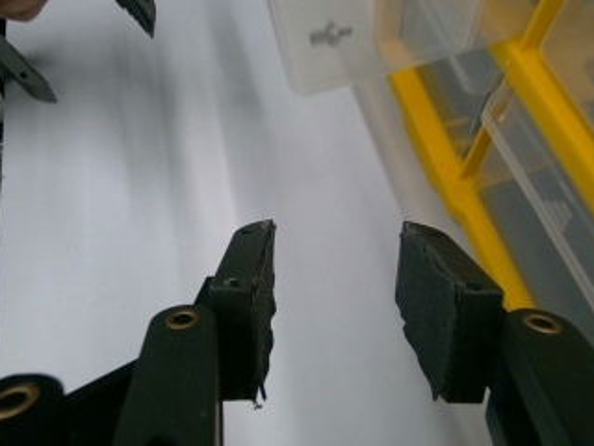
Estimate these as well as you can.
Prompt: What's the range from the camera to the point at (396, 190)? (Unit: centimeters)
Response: 27.4 centimeters

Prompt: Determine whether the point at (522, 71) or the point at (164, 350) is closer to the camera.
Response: the point at (164, 350)

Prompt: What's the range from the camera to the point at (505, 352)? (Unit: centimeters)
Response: 6.7 centimeters

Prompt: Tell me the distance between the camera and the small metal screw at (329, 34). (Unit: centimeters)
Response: 14.0 centimeters

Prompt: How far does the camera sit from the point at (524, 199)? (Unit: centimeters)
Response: 18.7 centimeters

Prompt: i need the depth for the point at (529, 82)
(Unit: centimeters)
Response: 15.3 centimeters

